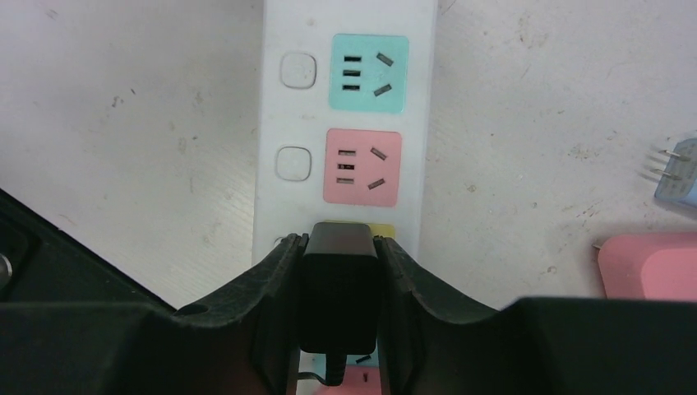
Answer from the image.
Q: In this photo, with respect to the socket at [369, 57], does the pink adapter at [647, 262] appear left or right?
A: right
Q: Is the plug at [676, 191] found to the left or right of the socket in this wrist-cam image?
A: right
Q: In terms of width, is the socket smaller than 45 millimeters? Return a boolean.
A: true
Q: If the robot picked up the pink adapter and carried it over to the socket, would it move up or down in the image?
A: up
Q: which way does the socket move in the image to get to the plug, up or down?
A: down
